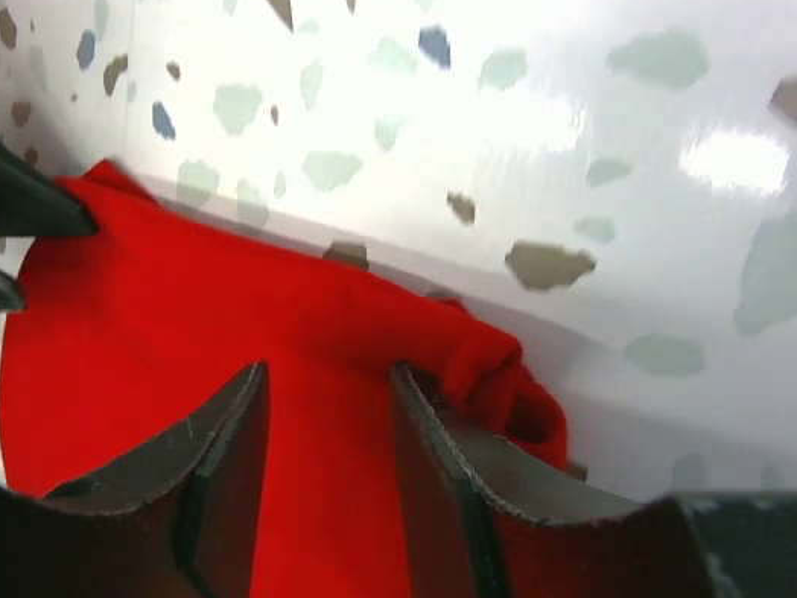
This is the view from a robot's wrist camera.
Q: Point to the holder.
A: No holder in view
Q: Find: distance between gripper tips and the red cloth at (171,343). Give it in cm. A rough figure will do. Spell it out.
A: Eight centimetres
